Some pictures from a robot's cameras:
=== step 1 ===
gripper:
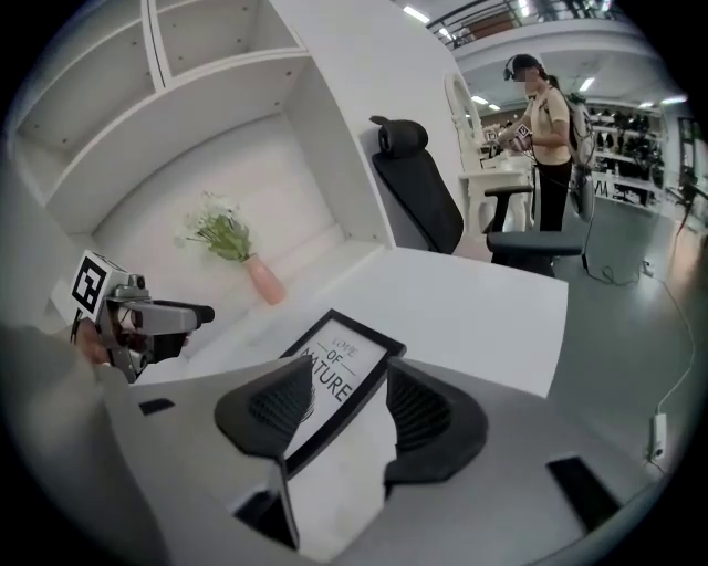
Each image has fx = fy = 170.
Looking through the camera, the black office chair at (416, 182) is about 56 centimetres away.
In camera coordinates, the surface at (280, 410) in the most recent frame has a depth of 6 centimetres.
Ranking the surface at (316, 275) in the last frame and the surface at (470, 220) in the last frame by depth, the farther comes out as the surface at (470, 220) in the last frame.
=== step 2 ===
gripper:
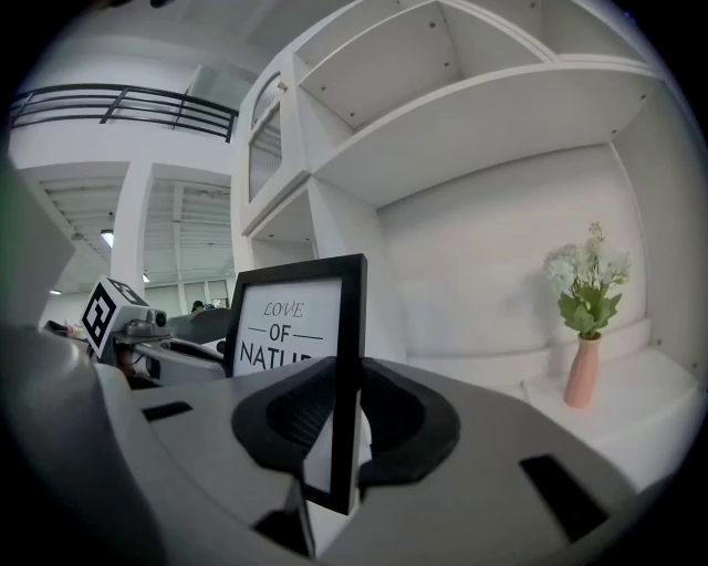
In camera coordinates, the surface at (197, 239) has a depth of 278 centimetres.
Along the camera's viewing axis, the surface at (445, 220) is 36 centimetres out.
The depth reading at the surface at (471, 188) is 31 centimetres.
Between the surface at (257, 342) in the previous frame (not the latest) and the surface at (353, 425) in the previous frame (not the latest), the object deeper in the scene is the surface at (257, 342) in the previous frame (not the latest).
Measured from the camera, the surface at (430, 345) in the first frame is 18 centimetres away.
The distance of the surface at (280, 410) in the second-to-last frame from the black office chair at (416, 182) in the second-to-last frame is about 72 centimetres.
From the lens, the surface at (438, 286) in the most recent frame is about 39 centimetres away.
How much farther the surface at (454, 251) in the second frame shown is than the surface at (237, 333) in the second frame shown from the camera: 22 centimetres.
